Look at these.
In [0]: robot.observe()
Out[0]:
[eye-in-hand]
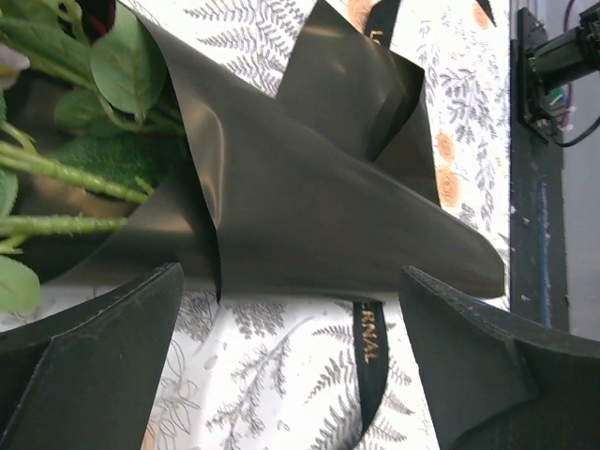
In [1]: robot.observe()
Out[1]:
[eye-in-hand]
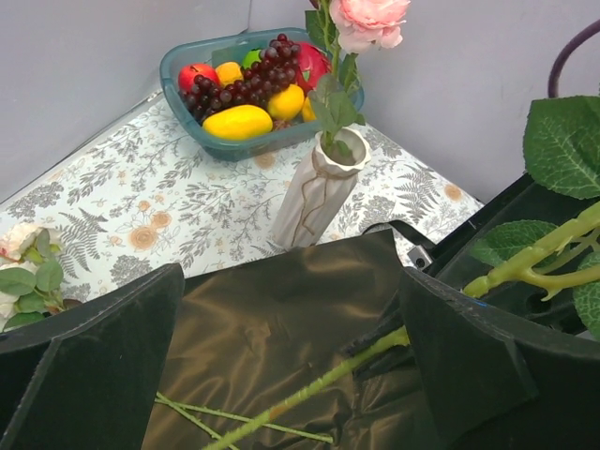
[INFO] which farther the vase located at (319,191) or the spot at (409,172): spot at (409,172)
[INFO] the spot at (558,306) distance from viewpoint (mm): 148
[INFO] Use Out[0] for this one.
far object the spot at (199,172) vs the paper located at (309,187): paper located at (309,187)
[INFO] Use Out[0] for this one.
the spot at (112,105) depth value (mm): 157
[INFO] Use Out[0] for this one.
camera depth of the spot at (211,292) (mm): 209
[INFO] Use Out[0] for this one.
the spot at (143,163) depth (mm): 192
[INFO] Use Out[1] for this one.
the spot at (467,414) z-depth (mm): 91
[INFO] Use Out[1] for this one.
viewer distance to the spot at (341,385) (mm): 544
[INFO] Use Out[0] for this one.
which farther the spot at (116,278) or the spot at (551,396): spot at (116,278)
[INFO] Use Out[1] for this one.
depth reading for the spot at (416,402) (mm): 558
